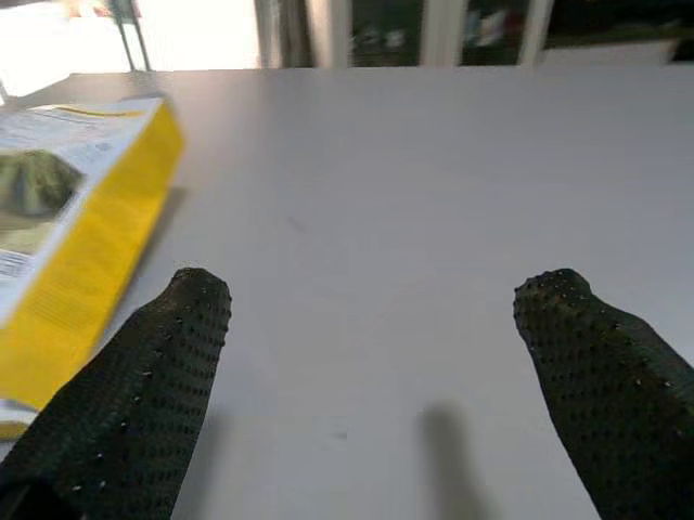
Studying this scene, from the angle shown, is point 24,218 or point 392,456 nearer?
point 392,456

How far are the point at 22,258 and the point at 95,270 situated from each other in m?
0.029

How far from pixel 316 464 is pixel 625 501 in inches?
3.50

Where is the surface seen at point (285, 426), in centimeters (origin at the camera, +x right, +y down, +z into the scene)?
(-2.0, 5.8, 14.6)

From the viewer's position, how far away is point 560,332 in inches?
3.33

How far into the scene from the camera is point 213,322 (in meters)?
0.093

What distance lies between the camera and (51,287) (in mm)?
176

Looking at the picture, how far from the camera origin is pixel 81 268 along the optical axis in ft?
0.632

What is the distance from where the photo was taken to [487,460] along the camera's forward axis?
5.25 inches

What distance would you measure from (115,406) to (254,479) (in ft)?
0.275

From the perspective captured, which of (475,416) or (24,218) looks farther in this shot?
(24,218)

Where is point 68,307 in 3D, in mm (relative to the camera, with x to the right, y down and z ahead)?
(-114, 23, 180)

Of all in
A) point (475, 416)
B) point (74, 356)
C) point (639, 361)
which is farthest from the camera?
point (74, 356)

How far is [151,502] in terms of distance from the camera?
0.065m

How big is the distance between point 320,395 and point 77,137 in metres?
0.192

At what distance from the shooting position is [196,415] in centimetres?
8.0

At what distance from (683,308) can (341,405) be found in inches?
6.12

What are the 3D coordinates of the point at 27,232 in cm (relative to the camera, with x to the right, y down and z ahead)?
(-13.6, -0.9, 18.6)

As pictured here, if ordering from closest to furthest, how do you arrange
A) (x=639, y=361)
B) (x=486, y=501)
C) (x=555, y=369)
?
(x=639, y=361)
(x=555, y=369)
(x=486, y=501)

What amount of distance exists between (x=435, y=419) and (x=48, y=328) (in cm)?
15.0

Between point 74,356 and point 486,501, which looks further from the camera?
point 74,356

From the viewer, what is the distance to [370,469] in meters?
0.133

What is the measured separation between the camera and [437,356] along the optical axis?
0.169 m
